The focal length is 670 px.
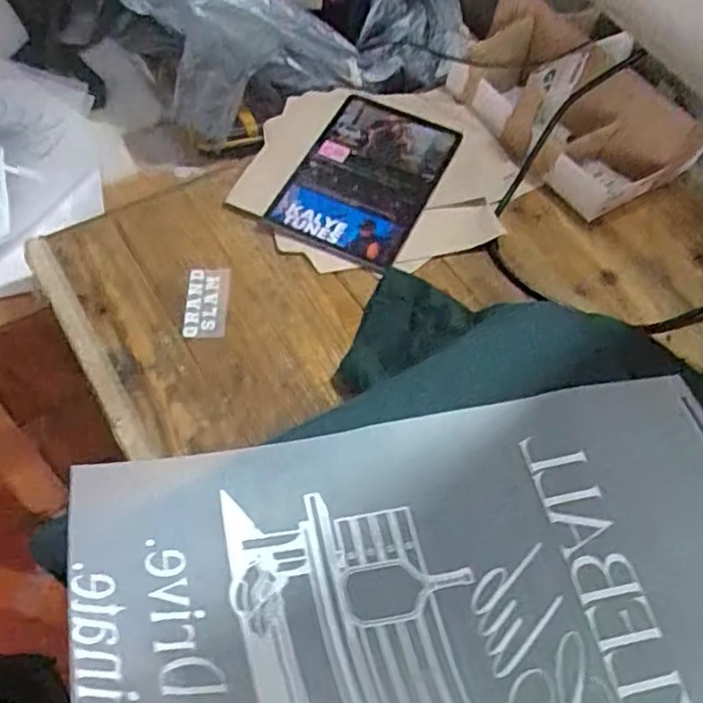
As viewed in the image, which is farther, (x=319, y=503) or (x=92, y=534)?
(x=319, y=503)

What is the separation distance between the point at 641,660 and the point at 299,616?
0.759ft

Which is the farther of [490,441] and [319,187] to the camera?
[319,187]

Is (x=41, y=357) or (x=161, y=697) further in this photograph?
(x=41, y=357)

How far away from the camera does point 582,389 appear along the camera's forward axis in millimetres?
556

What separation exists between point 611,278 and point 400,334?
0.902 ft

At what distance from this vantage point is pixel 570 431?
53.7 cm

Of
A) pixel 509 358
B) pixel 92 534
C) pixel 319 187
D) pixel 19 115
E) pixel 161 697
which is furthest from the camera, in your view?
pixel 19 115

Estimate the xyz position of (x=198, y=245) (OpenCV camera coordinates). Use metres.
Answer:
(-0.180, -0.124, 0.792)

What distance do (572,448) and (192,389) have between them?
0.371 metres

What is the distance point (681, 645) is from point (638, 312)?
1.403 ft

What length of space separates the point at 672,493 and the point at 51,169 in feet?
2.800

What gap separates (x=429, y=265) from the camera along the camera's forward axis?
785 mm

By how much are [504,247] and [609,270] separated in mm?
127

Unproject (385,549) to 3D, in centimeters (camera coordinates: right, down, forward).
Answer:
(2.4, 14.1, 47.8)

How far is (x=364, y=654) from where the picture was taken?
42.6 cm

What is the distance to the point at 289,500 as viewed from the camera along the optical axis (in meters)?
0.489

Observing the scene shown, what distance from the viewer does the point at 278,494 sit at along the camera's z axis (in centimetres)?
49.1

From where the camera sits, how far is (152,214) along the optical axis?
31.78 inches

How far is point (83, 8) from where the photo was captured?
114.8 centimetres

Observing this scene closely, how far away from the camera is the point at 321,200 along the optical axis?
0.814 meters

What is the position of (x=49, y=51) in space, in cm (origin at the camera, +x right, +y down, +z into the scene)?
(-43.2, -42.9, 96.6)

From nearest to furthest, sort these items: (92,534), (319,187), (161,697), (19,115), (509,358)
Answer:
1. (161,697)
2. (92,534)
3. (509,358)
4. (319,187)
5. (19,115)
